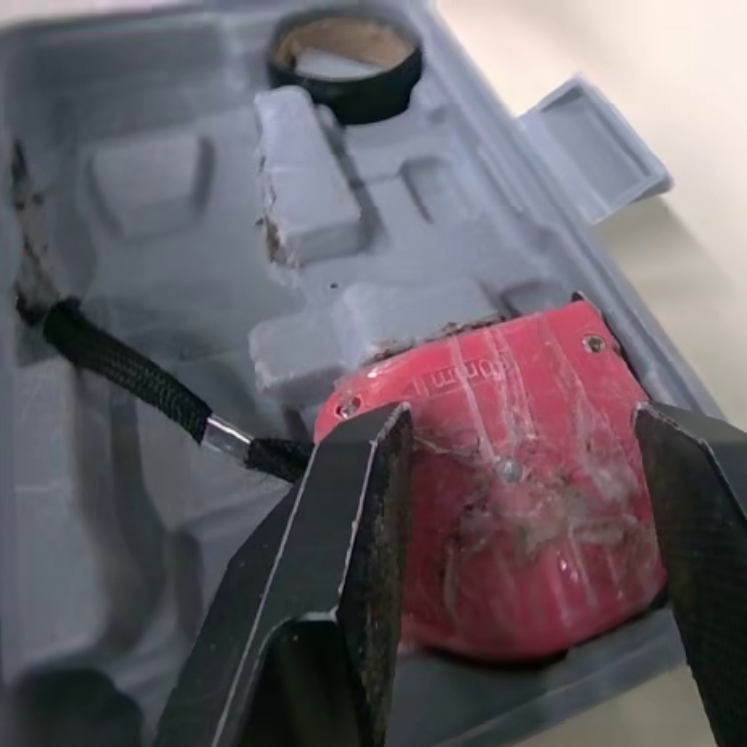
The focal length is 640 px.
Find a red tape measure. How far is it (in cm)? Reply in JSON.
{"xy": [510, 531], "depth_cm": 9.6}
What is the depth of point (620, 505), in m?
0.099
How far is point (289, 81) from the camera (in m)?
0.170
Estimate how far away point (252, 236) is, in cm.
14.5
